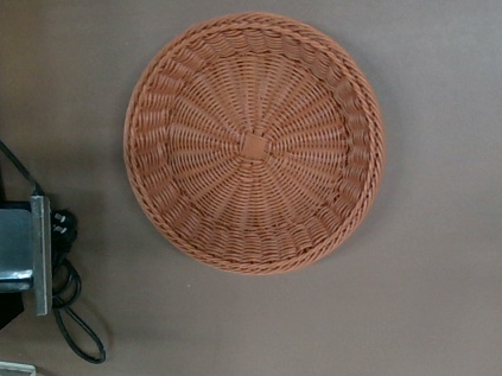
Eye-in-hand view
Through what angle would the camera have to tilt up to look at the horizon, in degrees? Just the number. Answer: 75
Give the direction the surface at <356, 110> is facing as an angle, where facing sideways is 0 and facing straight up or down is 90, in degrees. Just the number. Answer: 28
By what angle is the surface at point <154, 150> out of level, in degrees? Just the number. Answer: 54
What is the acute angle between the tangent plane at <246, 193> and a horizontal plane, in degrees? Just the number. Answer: 2
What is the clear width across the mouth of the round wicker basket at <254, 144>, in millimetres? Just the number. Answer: 274
